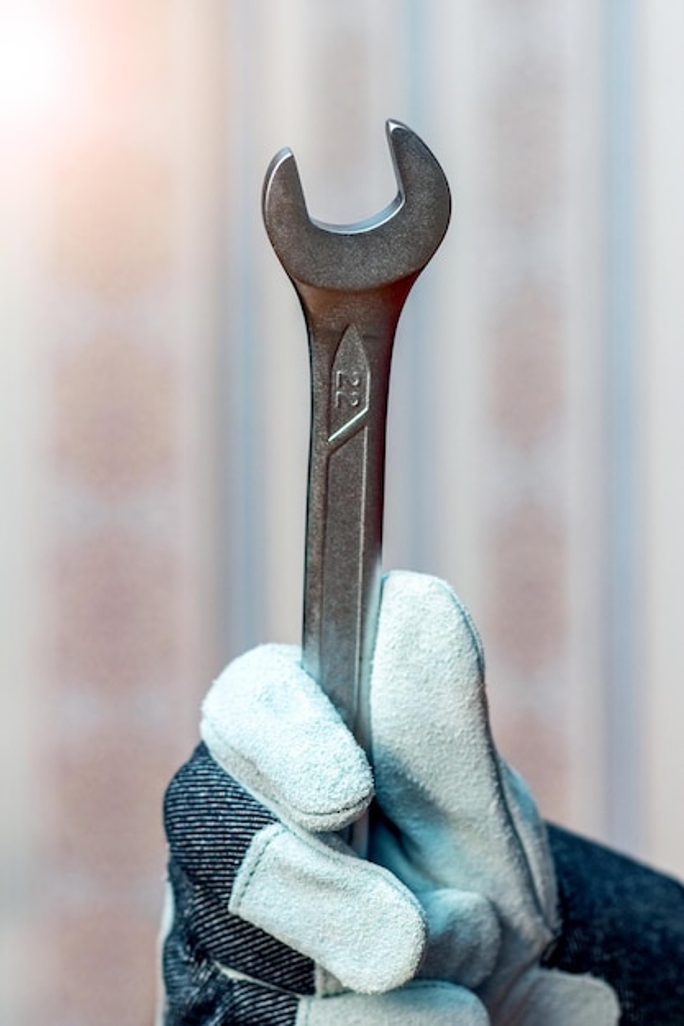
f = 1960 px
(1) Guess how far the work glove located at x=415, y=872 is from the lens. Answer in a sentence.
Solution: It's roughly 52.2 cm from the lens.
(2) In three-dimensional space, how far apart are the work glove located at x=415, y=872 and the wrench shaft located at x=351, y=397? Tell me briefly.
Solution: Close to 13.8 cm.
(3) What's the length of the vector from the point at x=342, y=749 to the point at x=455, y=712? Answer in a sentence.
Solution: I'd say 4.5 cm.
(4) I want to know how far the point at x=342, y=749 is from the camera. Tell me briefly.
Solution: Depth: 45.9 cm.
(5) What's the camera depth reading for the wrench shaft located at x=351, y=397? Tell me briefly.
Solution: Depth: 46.3 cm.
